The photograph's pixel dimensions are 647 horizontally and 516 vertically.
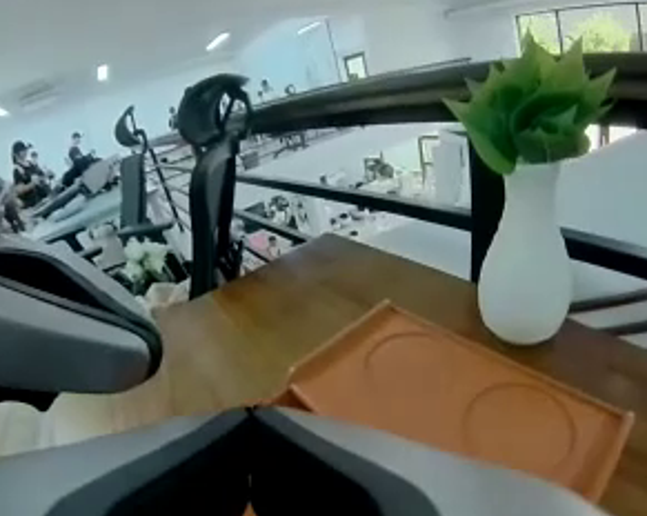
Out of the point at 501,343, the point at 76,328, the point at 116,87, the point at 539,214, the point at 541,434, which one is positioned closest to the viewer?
the point at 76,328

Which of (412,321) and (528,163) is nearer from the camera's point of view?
(528,163)

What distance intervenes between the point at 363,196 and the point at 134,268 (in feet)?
2.813

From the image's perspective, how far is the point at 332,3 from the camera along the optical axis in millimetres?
4389

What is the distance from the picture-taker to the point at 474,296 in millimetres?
458

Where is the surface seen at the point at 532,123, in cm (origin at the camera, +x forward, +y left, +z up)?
(25.7, -17.6, 10.8)

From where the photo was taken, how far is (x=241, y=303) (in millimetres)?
553

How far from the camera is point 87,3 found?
2.674 m

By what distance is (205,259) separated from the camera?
0.735 metres

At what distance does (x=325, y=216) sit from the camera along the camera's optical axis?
218.92 inches

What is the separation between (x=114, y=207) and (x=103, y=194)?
0.578 m

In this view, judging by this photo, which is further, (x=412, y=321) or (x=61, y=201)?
(x=61, y=201)

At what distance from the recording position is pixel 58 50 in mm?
2784

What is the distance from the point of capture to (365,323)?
34.5cm

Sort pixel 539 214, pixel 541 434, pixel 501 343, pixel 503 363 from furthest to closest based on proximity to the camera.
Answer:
pixel 501 343 > pixel 539 214 > pixel 503 363 > pixel 541 434

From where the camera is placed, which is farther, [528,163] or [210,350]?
[210,350]

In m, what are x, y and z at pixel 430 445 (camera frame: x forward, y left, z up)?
(0.228, -0.080, -0.133)

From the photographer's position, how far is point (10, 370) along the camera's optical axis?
0.265 ft

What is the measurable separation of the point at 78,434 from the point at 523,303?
1.777 feet

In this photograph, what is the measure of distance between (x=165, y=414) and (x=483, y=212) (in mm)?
523

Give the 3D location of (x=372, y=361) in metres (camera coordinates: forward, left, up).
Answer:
(0.308, -0.046, -0.094)

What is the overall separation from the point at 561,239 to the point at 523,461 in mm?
219

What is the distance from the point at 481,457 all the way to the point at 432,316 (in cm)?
24.2
